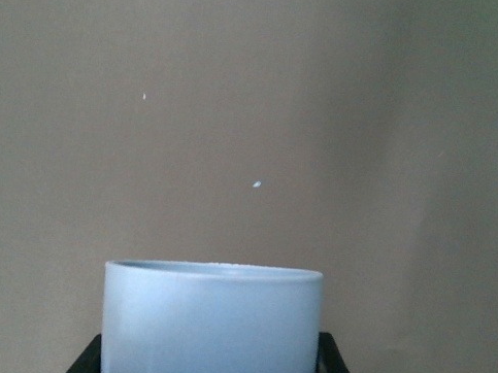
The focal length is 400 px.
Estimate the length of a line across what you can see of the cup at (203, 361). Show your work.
Physical size ~ 7.0 cm
Opposite edges: (101, 358), (314, 366)
Size in pixels = sqrt((314 - 101)**2 + (366 - 358)**2) = 213 px
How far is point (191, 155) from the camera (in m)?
0.452
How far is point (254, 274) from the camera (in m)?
0.182
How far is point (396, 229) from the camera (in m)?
0.473
